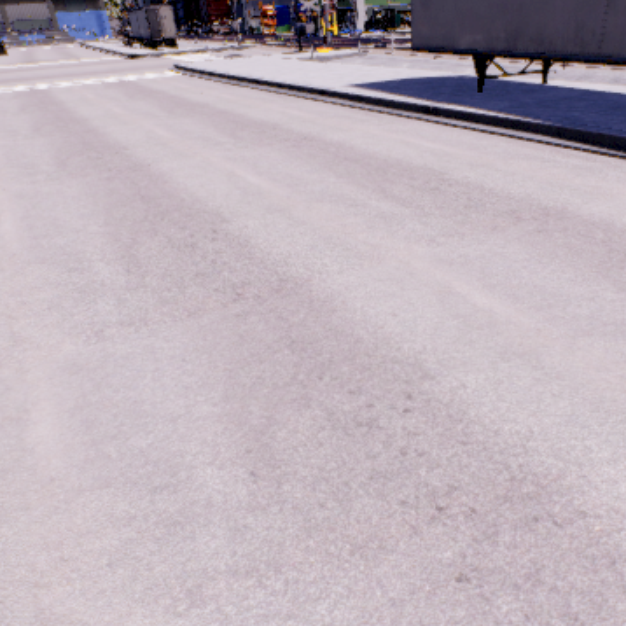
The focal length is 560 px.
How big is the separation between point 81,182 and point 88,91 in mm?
17325

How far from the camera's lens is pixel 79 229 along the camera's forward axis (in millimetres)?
7981

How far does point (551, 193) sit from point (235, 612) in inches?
283

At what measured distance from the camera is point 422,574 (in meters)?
2.63

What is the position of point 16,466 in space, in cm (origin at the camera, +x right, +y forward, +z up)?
(-188, 365, -99)

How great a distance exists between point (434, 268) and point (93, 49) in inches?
3056

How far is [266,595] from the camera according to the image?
2.62 meters

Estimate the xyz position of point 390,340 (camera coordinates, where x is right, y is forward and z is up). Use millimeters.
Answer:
(658, 4629, -235)

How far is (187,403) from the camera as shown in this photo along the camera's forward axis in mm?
4092

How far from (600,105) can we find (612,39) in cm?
157

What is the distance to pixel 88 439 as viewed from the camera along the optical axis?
382 centimetres

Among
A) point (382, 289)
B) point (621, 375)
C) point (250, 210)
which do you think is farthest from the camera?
point (250, 210)

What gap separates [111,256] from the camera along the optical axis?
6958mm

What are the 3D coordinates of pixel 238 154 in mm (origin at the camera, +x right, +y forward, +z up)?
(-1467, 11648, 3164)

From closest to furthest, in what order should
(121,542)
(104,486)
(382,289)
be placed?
(121,542) → (104,486) → (382,289)

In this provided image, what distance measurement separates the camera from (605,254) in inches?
229

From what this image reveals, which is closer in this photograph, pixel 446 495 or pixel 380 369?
pixel 446 495

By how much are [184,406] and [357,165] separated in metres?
7.13

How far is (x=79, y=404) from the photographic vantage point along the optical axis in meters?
4.20

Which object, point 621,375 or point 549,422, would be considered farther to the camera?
point 621,375

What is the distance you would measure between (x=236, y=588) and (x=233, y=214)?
6.11 metres

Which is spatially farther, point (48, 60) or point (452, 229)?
point (48, 60)

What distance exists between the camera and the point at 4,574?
114 inches
